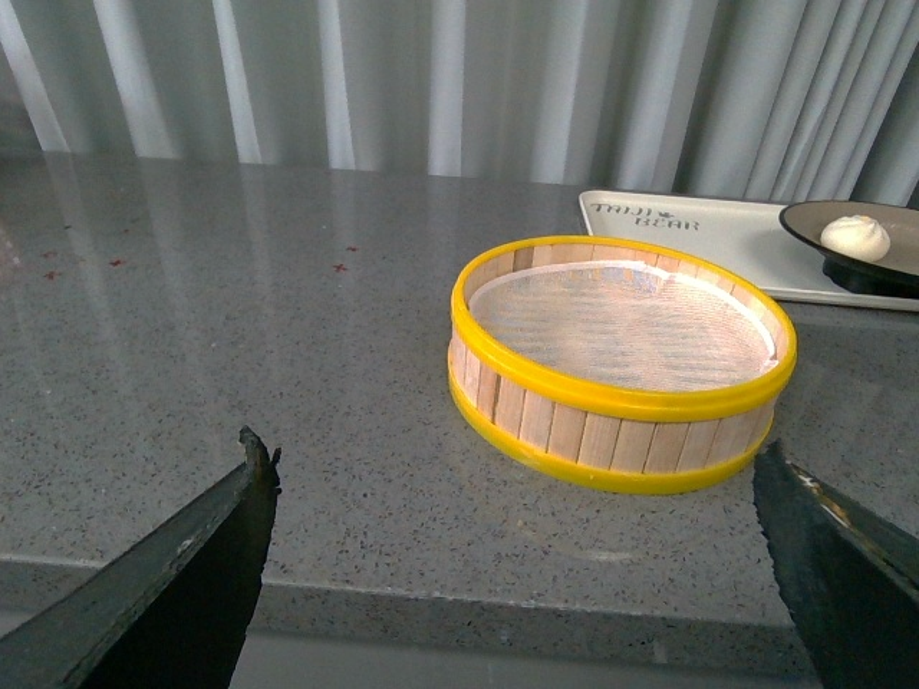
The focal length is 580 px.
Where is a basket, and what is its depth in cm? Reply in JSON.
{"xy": [598, 434], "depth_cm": 30.1}
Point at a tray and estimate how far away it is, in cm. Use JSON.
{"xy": [738, 236], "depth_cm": 68.4}
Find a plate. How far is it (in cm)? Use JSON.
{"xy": [892, 276], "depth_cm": 50.1}
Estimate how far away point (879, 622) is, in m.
0.074
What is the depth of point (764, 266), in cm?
61.0
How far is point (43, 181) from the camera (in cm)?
73.3
